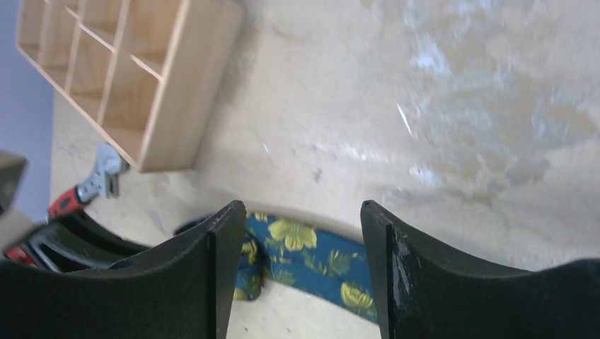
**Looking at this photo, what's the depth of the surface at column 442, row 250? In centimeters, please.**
That's 8.6 centimeters.

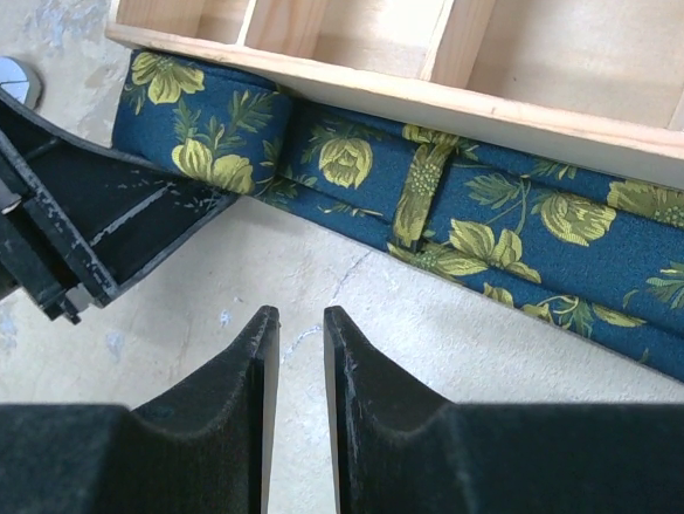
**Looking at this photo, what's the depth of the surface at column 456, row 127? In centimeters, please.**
That's 18.5 centimeters.

